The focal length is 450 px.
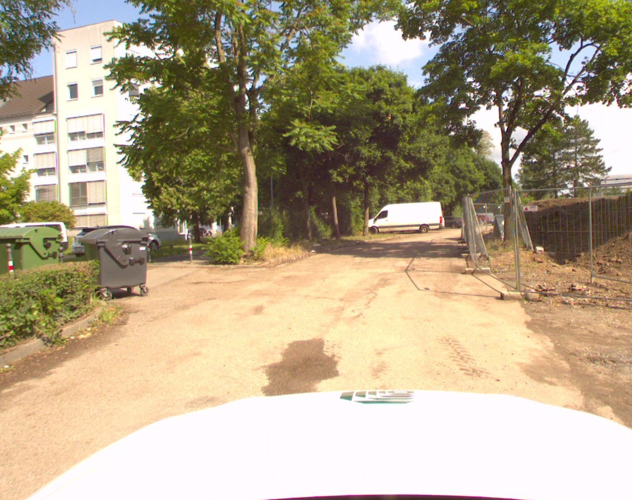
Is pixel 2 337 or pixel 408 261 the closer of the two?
pixel 2 337

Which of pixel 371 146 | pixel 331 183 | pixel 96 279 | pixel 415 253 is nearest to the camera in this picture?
pixel 96 279

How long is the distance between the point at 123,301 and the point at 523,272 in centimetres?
871

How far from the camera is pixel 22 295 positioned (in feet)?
20.2

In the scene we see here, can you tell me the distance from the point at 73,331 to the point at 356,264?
357 inches

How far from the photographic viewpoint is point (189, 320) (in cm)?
741

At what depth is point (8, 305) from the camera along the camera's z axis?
5651mm

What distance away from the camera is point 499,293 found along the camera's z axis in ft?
26.9

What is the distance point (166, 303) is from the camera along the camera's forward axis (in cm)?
925

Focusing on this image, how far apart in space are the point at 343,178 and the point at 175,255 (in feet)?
32.1

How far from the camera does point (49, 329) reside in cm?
630

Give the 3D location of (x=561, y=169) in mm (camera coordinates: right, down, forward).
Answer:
(38244, -12340, 65719)

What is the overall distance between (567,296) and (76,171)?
48957 mm

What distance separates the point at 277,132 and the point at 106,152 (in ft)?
101

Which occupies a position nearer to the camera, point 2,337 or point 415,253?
point 2,337

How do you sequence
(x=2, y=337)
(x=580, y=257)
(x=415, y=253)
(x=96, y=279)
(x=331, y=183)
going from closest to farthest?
(x=2, y=337)
(x=96, y=279)
(x=580, y=257)
(x=415, y=253)
(x=331, y=183)

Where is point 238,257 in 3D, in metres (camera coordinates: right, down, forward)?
(-2.46, 0.21, 15.64)

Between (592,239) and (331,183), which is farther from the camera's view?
(331,183)

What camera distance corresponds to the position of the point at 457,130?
19.1m

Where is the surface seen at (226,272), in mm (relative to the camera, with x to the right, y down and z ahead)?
(-2492, 616, 13843)

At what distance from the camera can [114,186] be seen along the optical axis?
44395 millimetres

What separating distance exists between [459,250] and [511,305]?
10.1 meters

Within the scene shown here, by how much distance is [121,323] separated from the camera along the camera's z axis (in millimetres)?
7390
